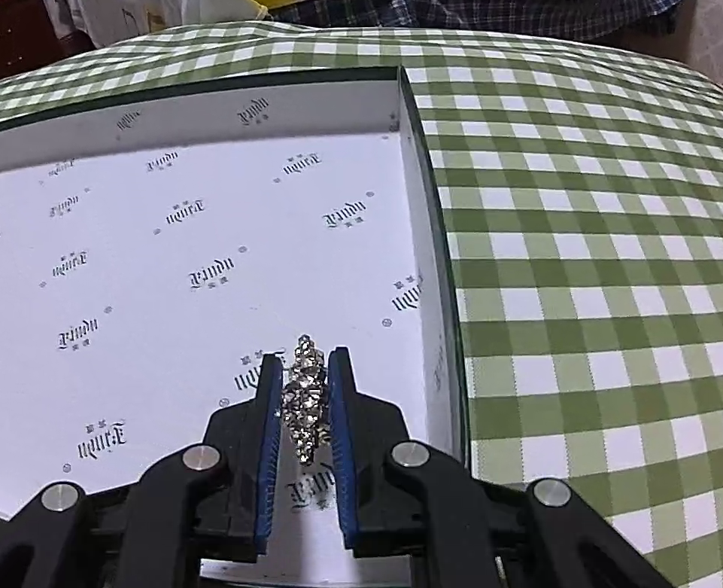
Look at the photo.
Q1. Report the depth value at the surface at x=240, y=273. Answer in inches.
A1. 6.8 in

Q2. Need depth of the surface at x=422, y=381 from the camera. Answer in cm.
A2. 14.2 cm

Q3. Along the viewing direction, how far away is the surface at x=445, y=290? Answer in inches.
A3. 5.0 in

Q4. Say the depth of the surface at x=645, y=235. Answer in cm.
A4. 18.1 cm

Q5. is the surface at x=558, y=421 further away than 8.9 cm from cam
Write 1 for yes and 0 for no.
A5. 1

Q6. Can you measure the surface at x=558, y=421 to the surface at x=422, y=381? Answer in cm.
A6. 4.7 cm

